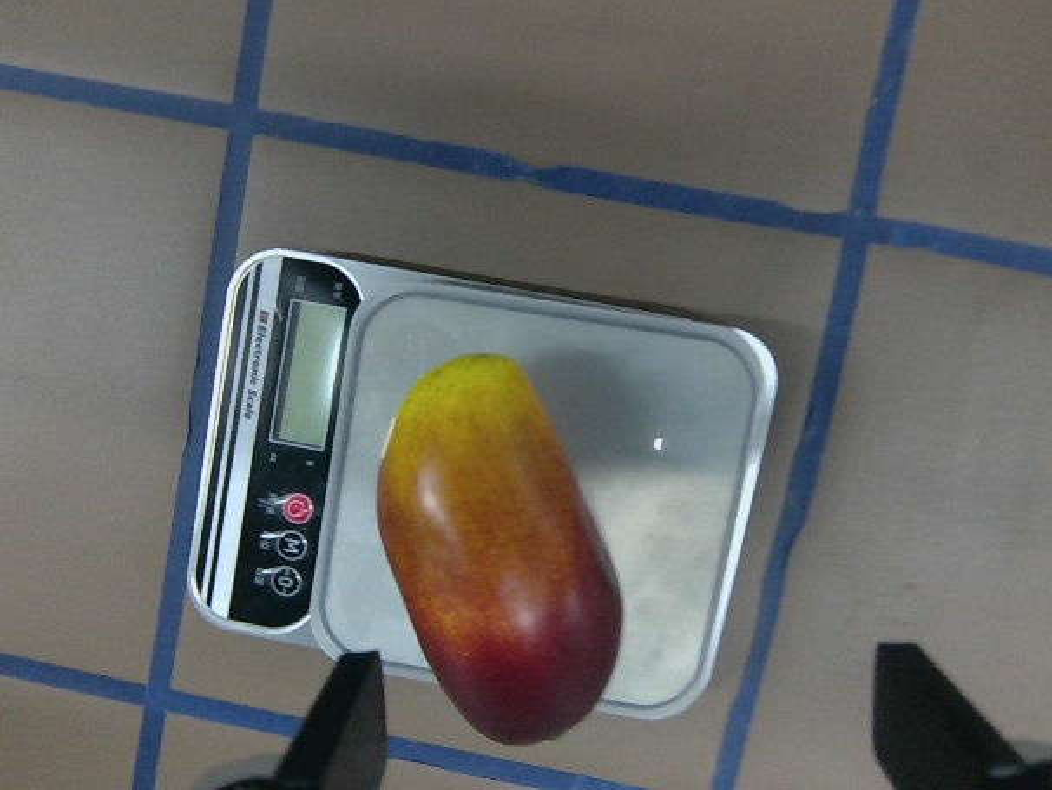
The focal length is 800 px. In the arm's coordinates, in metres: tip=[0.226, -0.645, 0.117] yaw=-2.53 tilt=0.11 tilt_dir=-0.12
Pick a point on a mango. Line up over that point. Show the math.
Mango: at (495, 551)
Spot straight below the gripper: (626, 524)
Offset right in the image ~ -0.036 m
Offset up in the image ~ 0.007 m, ignoring height (the point only appears below the landing spot because of the viewpoint)
Image right, in the arm's axes = (cos(yaw), sin(yaw)) = (cos(-2.53), sin(-2.53)) = (-0.819, -0.574)
Image up, in the arm's axes = (-sin(yaw), cos(yaw)) = (0.574, -0.819)
Move = offset right * image right + offset up * image up = -0.036 * (-0.819, -0.574) + 0.007 * (0.574, -0.819) = (0.034, 0.015) m
Goal = tip + move = (0.226, -0.645) + (0.034, 0.015) = (0.260, -0.630) m
Length of the move = sqrt(0.034**2 + 0.015**2) = 0.037 m
Lined up to begin with (within 0.02 m)? 0.037 >= 0.02, so no
